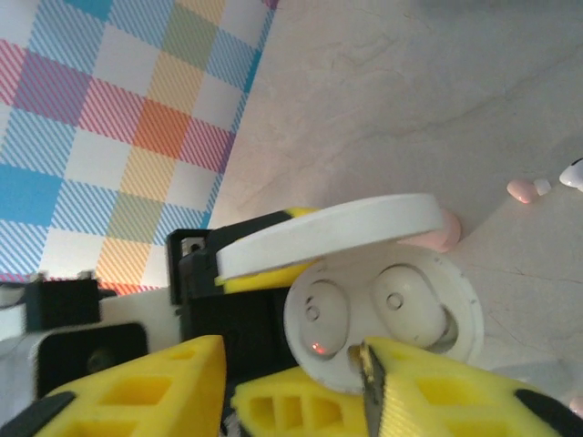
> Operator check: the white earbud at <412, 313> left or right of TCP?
Easy: right.
